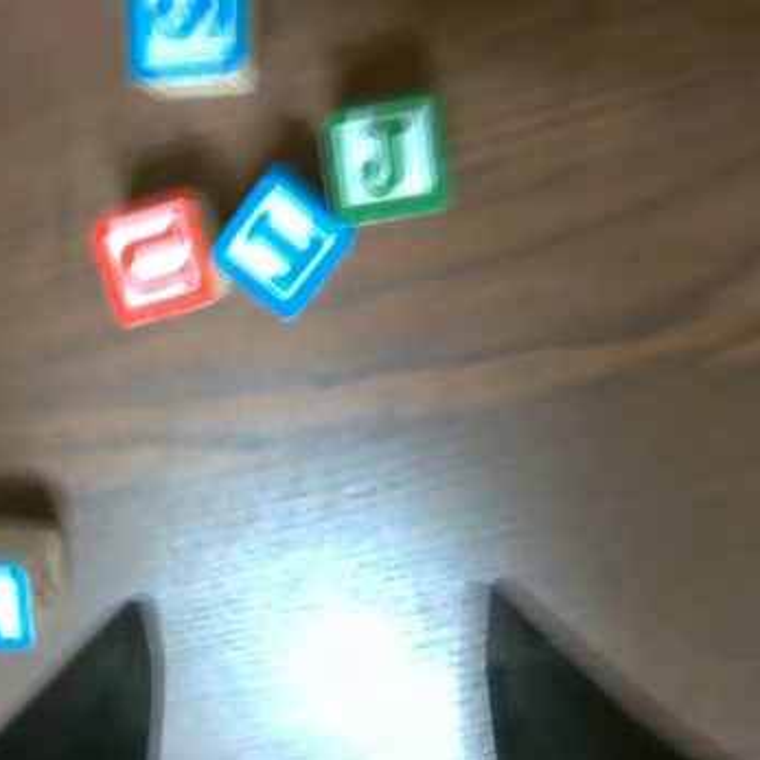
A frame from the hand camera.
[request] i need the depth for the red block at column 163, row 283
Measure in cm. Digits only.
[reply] 20.3
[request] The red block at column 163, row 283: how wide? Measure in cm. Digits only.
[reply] 3.2
